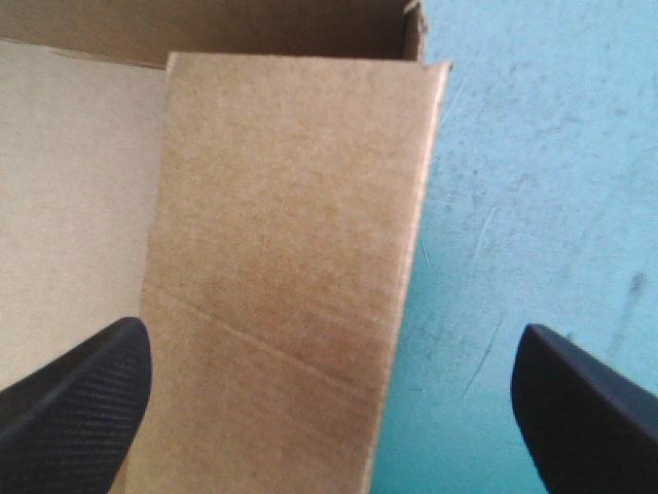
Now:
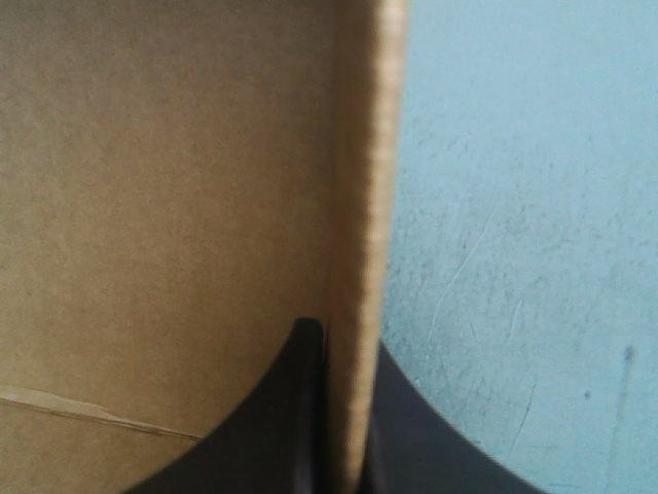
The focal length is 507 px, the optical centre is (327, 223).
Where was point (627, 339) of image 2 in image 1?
[641, 259]
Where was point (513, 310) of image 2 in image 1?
[482, 220]
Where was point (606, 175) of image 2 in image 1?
[642, 15]
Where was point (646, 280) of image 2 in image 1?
out of view
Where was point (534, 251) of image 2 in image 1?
[520, 135]
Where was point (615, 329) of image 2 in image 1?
[625, 246]
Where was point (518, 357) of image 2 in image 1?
[483, 283]
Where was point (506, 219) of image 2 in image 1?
[483, 88]
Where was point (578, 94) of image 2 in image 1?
out of view
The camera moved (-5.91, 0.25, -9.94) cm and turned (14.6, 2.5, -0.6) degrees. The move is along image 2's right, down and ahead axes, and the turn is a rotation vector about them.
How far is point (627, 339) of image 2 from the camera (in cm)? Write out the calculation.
Match in image 1: (641, 259)
Lens distortion: small
Without the rotation = (641, 259) rotated by (-14.6, -2.5, 0.6) degrees = (625, 395)
Shift in y = 395 - 339 = 56 px
Pixels from centre = 395 - 223 = 172 px
Depth = (focal length * move down - pixels from centre * move ahead) / shift = (507 * 0.25 - 172 * (-9.94)) / 56 = (126.75 - (-1709.68)) / 56 = 1836.43 / 56 = 32.8 cm
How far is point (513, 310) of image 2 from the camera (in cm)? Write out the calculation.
Match in image 1: (482, 220)
Lens distortion: small
Without the rotation = (482, 220) rotated by (-14.6, -2.5, 0.6) degrees = (462, 353)
Shift in x = 462 - 513 = -51 px
Pixels from centre = 462 - 327 = 135 px
Depth = (focal length * move right - pixels from centre * move ahead) / shift = (507 * (-5.91) - 135 * (-9.94)) / (-51) = (-2996.37 - (-1341.9)) / (-51) = -1654.47 / (-51) = 32.4 cm
